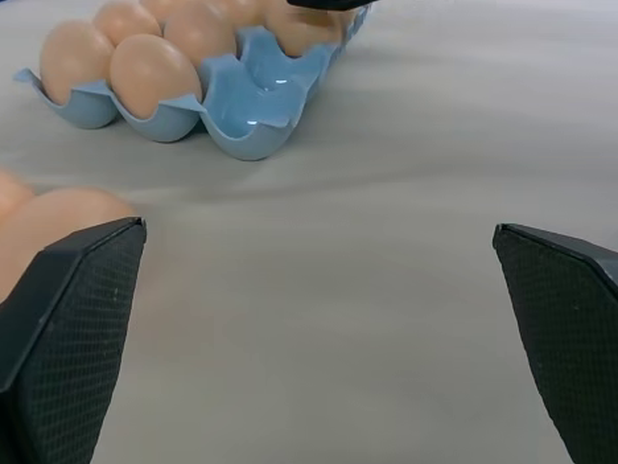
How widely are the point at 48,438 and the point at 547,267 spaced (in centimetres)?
7.7

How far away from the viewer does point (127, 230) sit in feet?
0.307

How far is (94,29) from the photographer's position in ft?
0.791

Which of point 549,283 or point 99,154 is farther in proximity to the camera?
point 99,154

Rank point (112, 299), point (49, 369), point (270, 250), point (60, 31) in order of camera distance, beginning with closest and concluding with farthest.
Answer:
1. point (49, 369)
2. point (112, 299)
3. point (270, 250)
4. point (60, 31)

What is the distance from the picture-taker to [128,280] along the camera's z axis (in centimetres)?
9.3

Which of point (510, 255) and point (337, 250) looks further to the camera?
point (337, 250)

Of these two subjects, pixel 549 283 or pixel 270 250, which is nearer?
pixel 549 283

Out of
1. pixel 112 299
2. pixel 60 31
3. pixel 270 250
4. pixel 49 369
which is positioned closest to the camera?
pixel 49 369

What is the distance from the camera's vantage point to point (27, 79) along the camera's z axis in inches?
9.37

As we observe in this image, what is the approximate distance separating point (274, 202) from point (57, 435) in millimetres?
158

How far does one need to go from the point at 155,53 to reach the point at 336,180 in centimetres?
9.7

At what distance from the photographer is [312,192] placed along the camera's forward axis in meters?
0.226

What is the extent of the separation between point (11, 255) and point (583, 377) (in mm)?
138

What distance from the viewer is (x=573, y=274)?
7.9 centimetres

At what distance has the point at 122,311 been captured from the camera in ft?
0.294

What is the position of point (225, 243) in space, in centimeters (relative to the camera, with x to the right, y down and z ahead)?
(-3.1, 0.4, 19.3)

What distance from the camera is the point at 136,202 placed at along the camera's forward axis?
212mm

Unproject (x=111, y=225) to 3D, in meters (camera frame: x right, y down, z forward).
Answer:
(-0.036, -0.001, 0.095)

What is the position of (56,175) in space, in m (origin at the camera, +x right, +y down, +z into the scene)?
(-0.112, -0.025, 0.226)

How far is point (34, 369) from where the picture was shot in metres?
0.060

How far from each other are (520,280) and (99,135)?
220mm

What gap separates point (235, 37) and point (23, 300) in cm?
23.4
